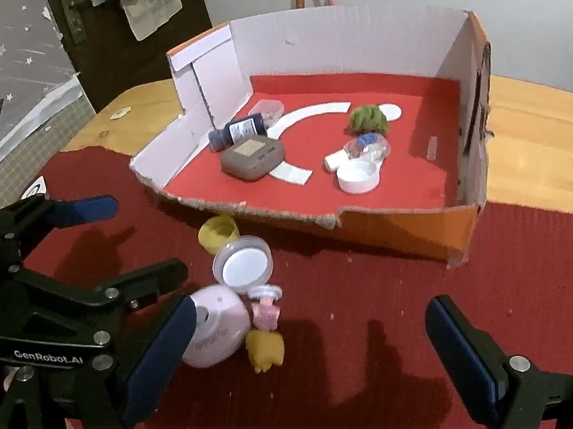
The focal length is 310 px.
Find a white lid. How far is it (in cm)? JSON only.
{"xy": [242, 264], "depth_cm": 20.8}
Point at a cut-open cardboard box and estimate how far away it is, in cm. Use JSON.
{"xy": [337, 47], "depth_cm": 30.6}
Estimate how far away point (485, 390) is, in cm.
6.2
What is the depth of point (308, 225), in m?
0.185
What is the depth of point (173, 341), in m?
0.089
